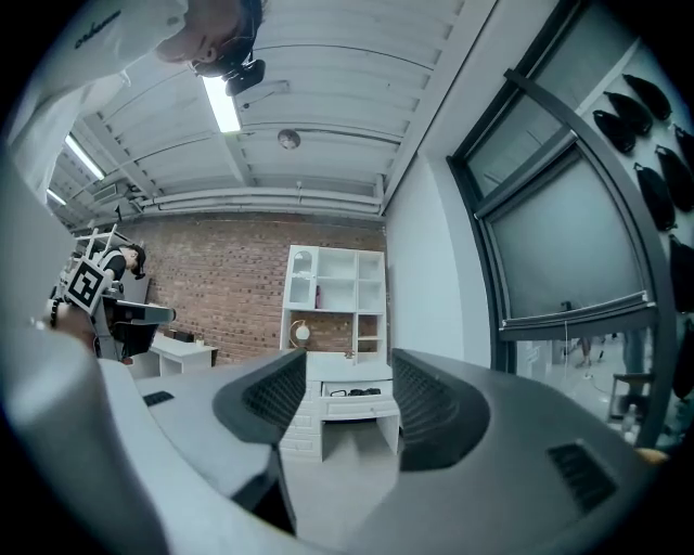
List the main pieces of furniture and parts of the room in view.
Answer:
White desk with shelves, brick wall, window with a blind, ceiling lights
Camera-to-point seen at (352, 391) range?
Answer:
About 1.0 m.
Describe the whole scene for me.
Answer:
A wide, round view shows a room with a white ceiling, a brick wall at the back and a dark-framed window on the right. A white desk with a tall shelf unit stands in the middle distance, seen between two gripper jaws. One person leans in at the top left, and another person is further back on the left near some equipment.
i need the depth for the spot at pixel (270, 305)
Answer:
That's 1.8 m.
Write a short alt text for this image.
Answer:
A fisheye view past two dark gripper jaws toward a white desk with shelves against a brick wall.
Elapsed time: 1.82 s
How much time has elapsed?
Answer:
1.82 s
